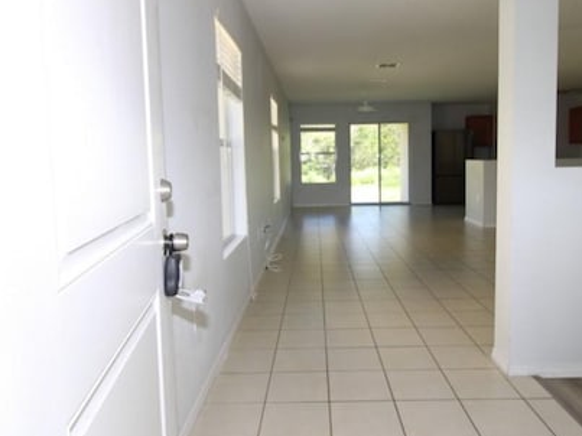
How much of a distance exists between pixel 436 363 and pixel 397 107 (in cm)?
982

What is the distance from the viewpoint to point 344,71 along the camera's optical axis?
7357 mm

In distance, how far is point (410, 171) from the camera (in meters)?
12.0

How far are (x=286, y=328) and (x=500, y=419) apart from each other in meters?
1.63

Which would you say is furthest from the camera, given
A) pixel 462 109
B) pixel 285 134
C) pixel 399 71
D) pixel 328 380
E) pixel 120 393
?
pixel 462 109

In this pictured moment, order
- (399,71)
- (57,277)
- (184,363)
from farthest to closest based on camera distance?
(399,71)
(184,363)
(57,277)

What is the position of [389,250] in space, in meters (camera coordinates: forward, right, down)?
(6.31, 1.28, 0.42)

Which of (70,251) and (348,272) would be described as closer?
(70,251)

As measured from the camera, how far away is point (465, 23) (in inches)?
188

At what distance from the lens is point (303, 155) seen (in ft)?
39.5

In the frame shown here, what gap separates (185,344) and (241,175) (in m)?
2.14

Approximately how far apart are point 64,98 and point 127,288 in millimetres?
373

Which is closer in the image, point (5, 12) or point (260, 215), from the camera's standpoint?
point (5, 12)

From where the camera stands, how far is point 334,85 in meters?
8.86

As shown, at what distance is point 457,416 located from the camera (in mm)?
2282

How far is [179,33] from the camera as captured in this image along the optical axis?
2190 mm

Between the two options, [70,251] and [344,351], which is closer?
[70,251]

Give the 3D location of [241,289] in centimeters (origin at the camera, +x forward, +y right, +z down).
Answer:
(384, -37, 55)

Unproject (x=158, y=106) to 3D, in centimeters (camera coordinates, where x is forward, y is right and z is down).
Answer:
(117, -32, -27)

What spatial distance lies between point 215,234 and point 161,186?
1803 mm

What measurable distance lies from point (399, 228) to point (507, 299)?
5.60 meters

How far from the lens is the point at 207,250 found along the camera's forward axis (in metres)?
2.67

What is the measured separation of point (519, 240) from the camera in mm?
2544
